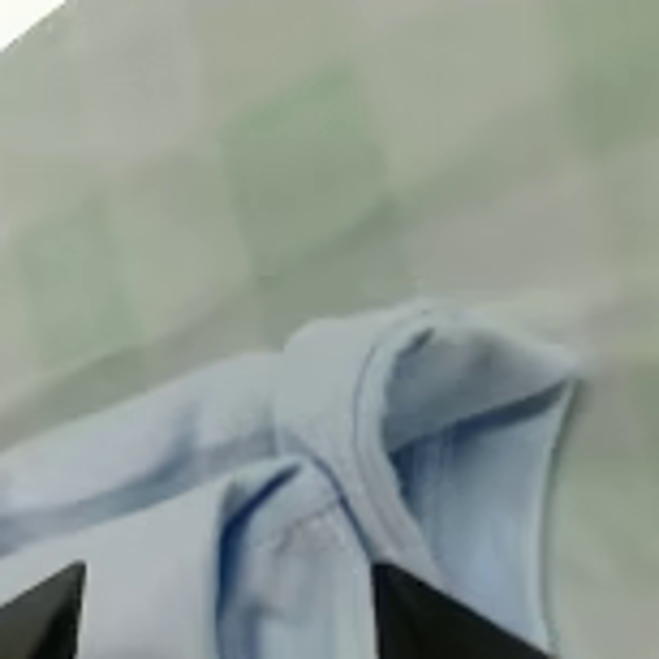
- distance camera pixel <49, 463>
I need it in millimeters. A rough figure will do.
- Approximately 282 millimeters.
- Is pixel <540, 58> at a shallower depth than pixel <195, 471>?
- Yes.
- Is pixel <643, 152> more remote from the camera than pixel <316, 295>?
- No.
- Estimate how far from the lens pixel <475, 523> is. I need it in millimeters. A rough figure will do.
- Approximately 215 millimeters.
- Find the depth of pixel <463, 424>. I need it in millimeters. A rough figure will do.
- Approximately 217 millimeters.
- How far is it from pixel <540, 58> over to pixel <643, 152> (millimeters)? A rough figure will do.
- Approximately 28 millimeters.
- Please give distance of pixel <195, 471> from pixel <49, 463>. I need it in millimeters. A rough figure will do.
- Approximately 55 millimeters.
